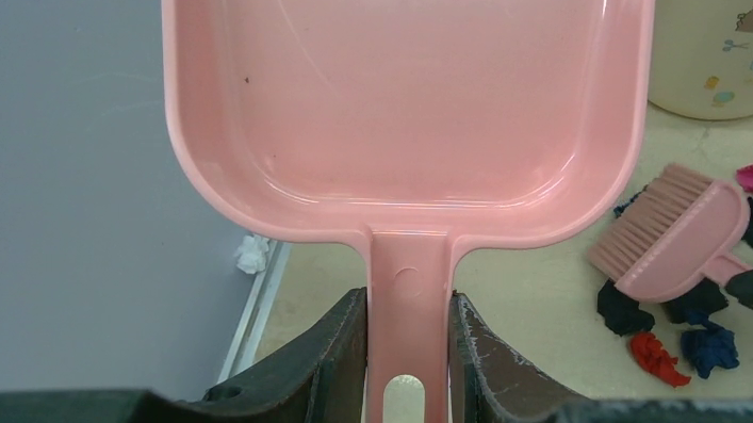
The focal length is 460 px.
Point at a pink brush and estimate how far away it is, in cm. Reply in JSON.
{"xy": [663, 249], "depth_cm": 35.5}
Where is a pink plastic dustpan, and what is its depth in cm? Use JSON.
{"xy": [405, 100], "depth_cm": 15.5}
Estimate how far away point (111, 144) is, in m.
0.36
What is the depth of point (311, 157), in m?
0.16
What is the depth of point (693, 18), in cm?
37.5
